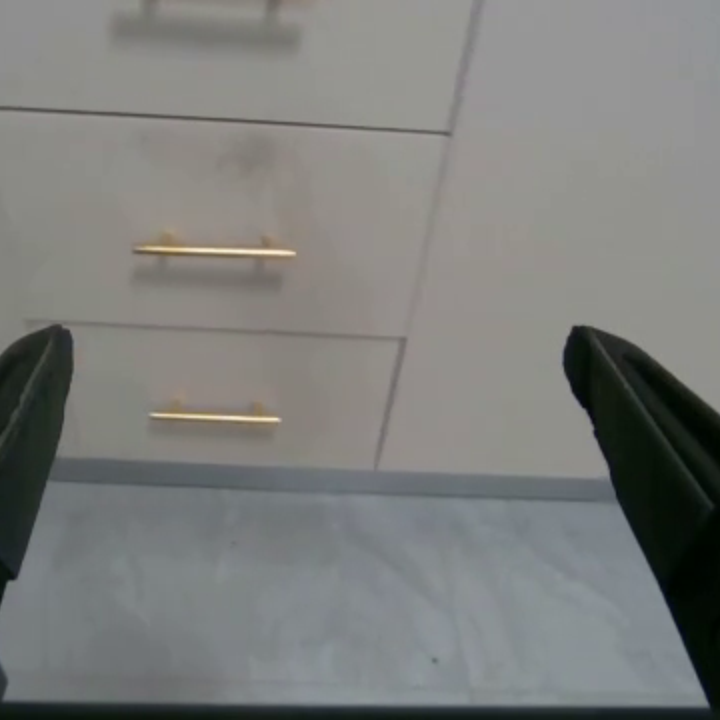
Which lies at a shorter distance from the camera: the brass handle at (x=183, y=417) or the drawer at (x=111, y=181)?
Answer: The drawer is closer.
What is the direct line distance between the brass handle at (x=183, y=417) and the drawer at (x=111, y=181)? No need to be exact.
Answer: Around 27 centimetres.
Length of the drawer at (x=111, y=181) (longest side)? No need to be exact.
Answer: I'd say 38 centimetres.
